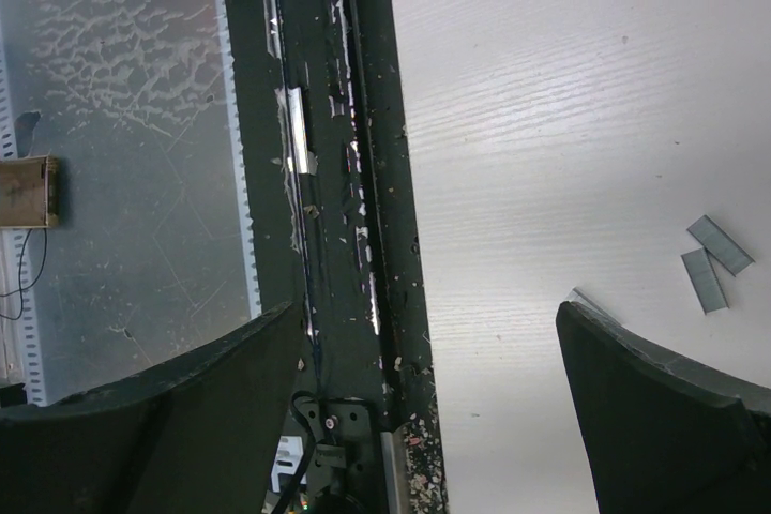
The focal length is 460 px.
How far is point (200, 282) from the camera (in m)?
0.42
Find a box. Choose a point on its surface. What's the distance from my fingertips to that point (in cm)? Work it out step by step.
Where the fingertips would meet: at (428, 310), depth: about 15.0 cm
Box: at (17, 181), depth: about 50.9 cm
Forward = object depth - fingertip depth = 50.9 - 15.0 = 35.9 cm
Right of the fingertips: about -46.0 cm
Down from the fingertips: about -10.2 cm
Total distance = sqrt(forward^2 + right^2 + down^2) = sqrt(35.9^2 + (-46.0)^2 + (-10.2)^2) = 59.2 cm
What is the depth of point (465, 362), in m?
0.33
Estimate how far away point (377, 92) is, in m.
0.35
